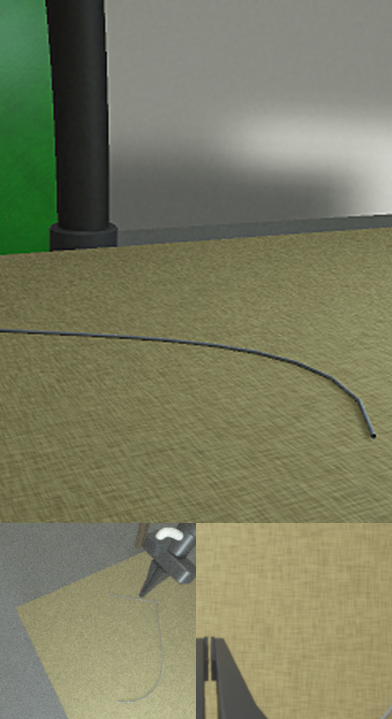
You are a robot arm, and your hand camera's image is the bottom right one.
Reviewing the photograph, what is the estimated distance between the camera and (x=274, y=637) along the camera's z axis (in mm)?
427

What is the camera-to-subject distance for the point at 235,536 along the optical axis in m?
0.422

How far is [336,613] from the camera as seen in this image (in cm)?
44.0

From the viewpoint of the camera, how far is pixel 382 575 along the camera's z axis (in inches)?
17.78
